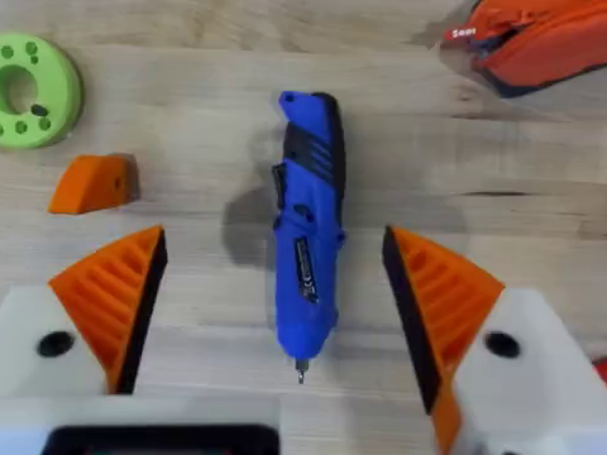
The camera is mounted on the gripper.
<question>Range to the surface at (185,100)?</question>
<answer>I'd say 363 mm.</answer>
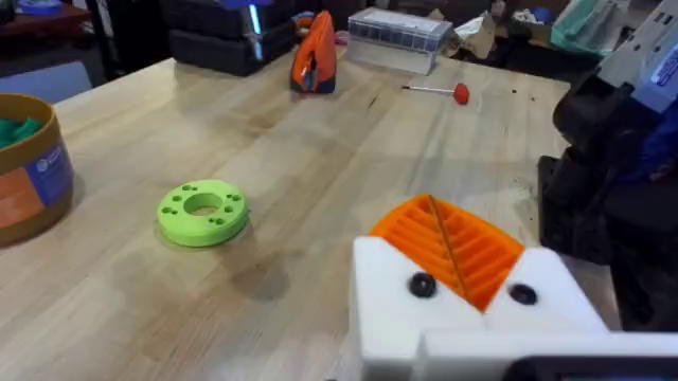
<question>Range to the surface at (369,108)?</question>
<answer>I'd say 659 mm.</answer>
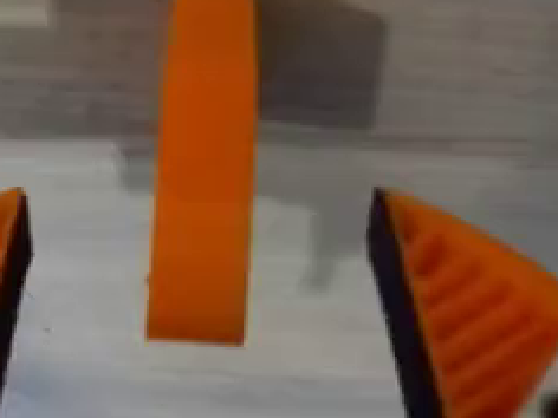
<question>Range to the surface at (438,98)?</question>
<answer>I'd say 239 mm.</answer>
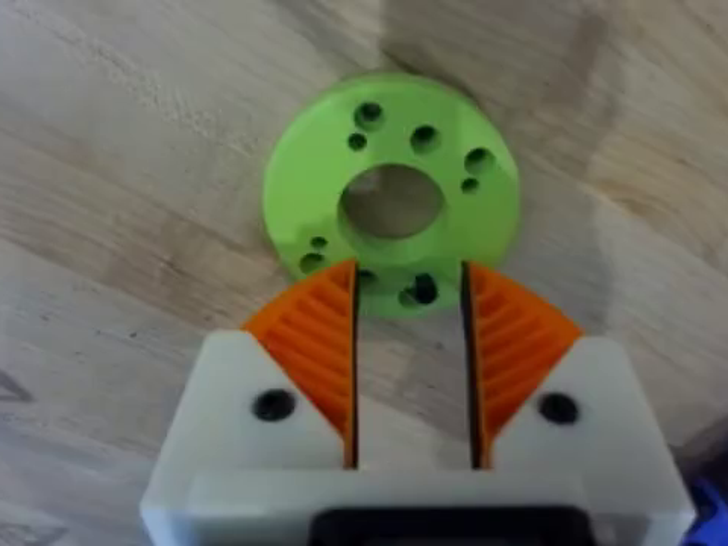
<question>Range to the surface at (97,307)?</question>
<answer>I'd say 238 mm.</answer>
